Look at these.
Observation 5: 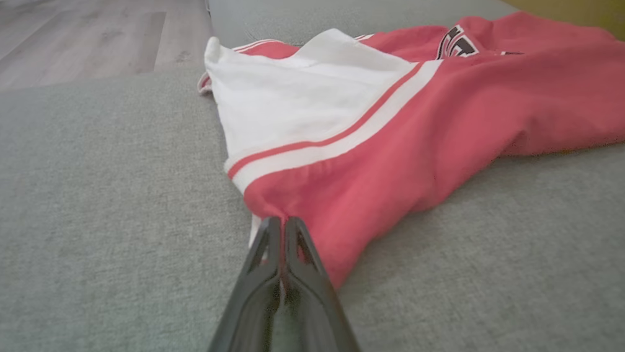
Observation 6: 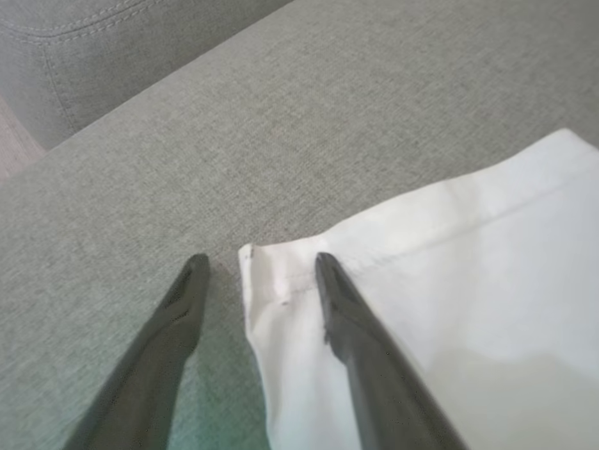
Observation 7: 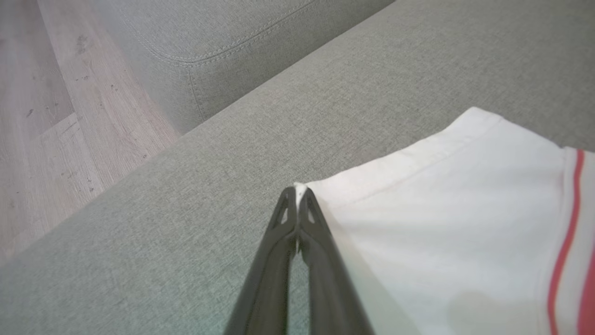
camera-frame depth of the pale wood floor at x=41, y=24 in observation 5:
1669 millimeters
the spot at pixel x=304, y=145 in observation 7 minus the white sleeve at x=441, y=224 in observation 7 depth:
29 millimeters
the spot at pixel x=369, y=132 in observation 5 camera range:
143 millimeters
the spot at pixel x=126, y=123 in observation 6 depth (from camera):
146 millimeters
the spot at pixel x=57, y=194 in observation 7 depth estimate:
595 millimeters
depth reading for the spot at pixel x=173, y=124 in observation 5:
173 millimeters
